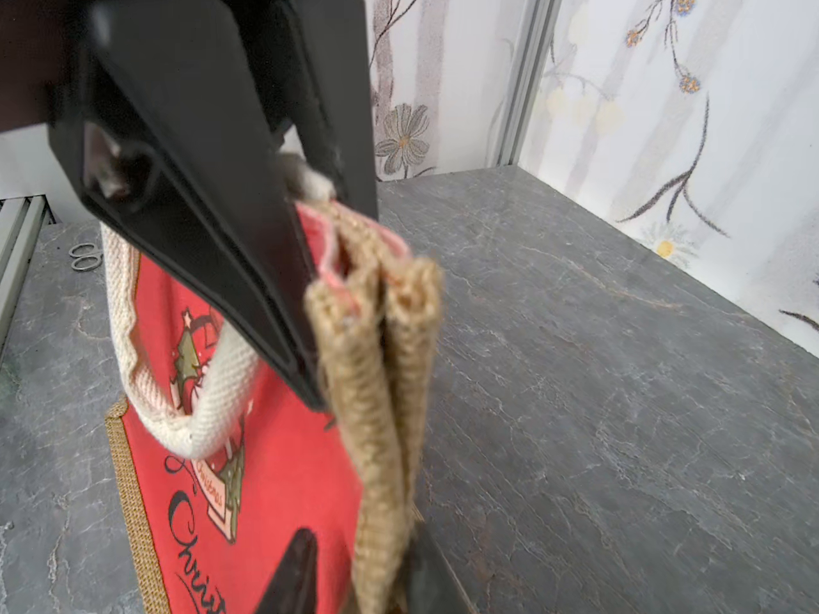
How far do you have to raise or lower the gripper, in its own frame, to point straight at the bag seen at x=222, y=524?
Move the gripper 2.1 inches down.
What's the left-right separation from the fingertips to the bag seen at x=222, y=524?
2.0 inches to the left or so.
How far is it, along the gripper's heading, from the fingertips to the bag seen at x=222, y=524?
The bag seen at x=222, y=524 is 1.9 inches ahead.
